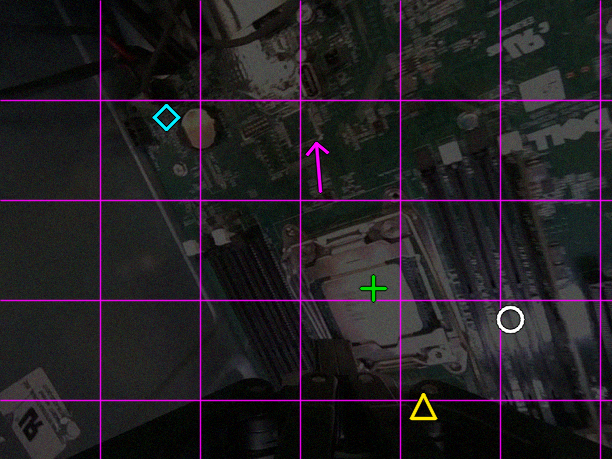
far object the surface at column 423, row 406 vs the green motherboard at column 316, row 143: The green motherboard at column 316, row 143
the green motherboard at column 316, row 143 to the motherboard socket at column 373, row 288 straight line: 7.6cm
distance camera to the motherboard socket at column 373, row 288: 18.6cm
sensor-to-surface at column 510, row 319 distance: 17.5cm
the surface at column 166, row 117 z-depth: 20.0cm
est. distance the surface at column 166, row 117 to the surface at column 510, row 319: 20.0cm
